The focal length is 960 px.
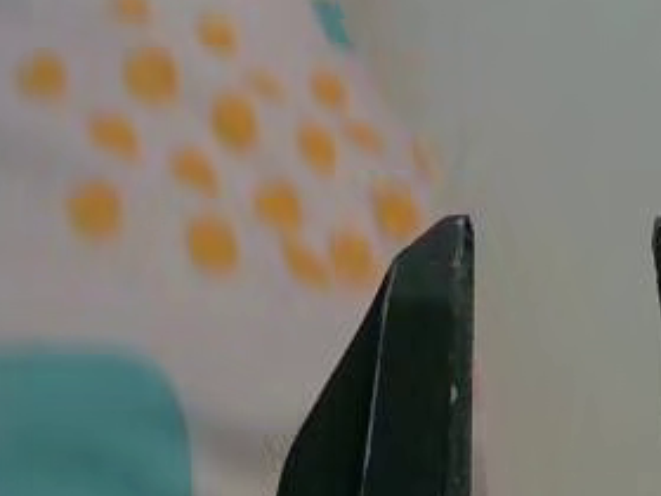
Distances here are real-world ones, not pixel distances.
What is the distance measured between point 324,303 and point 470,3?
0.943 ft

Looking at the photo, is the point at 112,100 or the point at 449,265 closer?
the point at 449,265

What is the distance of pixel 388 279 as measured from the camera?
0.314ft

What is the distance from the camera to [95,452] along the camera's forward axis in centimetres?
20.3

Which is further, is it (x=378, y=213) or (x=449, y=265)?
(x=378, y=213)

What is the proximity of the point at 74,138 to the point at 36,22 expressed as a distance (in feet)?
0.150

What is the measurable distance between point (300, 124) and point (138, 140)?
4.5 cm

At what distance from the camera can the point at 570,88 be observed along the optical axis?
427 millimetres

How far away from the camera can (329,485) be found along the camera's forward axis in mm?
76

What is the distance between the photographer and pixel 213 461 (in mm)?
205

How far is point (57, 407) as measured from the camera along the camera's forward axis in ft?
0.677

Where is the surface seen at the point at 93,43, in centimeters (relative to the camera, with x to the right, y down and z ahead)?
(-6.3, -5.5, 26.2)

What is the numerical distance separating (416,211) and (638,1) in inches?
10.68

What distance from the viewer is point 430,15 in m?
0.465

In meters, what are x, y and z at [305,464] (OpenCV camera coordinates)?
(-0.002, 0.017, 0.078)

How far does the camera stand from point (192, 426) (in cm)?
20.8

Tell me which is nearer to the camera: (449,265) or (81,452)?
(449,265)

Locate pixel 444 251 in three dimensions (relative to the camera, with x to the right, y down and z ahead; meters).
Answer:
(0.012, 0.000, 0.100)

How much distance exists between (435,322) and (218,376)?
0.132 meters

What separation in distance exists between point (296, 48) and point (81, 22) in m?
0.062

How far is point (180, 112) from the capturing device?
251mm
